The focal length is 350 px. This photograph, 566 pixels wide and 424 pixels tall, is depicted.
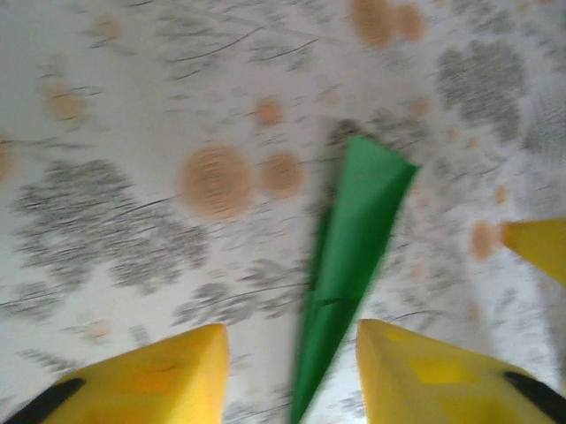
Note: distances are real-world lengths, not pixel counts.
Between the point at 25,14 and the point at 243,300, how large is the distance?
0.169 m

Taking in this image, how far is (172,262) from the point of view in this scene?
0.177 m

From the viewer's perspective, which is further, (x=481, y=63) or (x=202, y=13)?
(x=481, y=63)

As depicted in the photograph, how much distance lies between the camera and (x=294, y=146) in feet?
0.706

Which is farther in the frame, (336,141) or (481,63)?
(481,63)

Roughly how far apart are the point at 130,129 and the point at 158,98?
22 millimetres

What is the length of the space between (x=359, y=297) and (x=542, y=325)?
29.5 centimetres

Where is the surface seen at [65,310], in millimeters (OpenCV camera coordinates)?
(-99, 44, 153)

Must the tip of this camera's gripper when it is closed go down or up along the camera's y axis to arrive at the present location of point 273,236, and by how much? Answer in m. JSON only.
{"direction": "up", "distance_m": 0.020}

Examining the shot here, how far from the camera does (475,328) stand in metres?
0.317

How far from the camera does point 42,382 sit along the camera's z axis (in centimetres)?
14.8

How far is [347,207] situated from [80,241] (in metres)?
0.154

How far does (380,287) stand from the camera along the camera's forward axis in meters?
0.253

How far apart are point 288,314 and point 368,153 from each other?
0.120 m

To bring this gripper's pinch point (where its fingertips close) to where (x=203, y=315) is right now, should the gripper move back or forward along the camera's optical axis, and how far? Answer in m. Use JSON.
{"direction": "forward", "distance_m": 0.092}

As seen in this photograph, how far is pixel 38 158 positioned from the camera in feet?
0.485

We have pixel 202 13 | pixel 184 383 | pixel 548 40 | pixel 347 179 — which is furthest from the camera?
pixel 548 40

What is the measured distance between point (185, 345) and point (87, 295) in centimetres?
10.5

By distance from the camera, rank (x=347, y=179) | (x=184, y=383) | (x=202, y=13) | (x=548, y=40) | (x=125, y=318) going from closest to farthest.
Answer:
(x=184, y=383), (x=125, y=318), (x=202, y=13), (x=347, y=179), (x=548, y=40)

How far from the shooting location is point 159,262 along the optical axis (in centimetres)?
17.4

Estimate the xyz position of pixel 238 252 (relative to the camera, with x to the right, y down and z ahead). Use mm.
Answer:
(-27, 22, 196)

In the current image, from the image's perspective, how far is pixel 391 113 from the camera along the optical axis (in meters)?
0.260

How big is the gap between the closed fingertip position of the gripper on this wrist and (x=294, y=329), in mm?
127

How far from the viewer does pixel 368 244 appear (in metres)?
0.236

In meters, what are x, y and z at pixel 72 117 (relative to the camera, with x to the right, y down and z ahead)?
(-0.096, -0.043, 0.154)

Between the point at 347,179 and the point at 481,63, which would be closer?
the point at 347,179

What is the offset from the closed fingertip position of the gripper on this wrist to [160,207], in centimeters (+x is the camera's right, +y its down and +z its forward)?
(-6.5, -3.7, 8.0)
